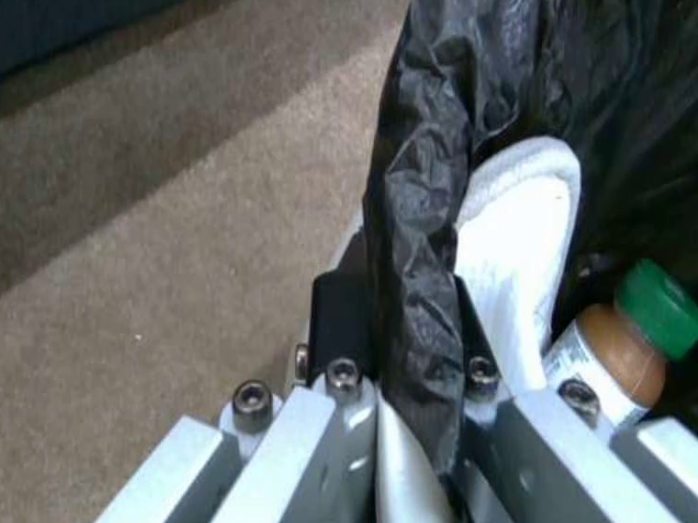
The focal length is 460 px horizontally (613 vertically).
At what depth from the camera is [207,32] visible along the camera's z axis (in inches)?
20.74

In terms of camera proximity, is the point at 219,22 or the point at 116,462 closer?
the point at 116,462

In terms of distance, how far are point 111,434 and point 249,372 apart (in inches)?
4.60

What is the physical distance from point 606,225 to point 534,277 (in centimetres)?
7.2

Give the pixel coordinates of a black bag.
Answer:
[425, 209]

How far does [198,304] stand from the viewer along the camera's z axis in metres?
0.420

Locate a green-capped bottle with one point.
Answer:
(631, 341)

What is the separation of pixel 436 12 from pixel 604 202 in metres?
0.116

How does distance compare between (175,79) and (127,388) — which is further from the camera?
(175,79)

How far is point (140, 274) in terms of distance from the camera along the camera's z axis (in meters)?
0.412

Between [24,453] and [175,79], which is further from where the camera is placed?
[175,79]

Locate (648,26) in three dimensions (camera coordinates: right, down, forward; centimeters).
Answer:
(10.0, -5.9, 15.5)

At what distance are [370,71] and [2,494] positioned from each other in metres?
0.499

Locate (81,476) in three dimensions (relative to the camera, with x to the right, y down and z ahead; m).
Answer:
(-0.207, 0.125, 0.346)

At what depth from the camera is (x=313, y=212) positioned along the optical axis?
1.619 ft

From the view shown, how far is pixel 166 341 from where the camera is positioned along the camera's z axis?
0.400 m

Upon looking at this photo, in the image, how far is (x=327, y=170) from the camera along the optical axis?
0.518 m

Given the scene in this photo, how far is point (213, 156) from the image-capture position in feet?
1.562

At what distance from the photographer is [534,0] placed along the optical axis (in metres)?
0.135
